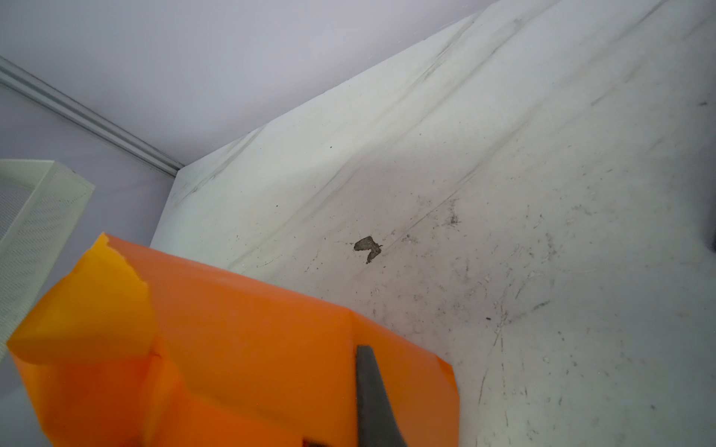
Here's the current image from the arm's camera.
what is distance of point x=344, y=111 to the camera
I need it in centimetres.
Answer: 37.5 centimetres.
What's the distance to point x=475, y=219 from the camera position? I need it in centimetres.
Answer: 22.3 centimetres.
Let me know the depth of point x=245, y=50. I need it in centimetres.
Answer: 39.4 centimetres.
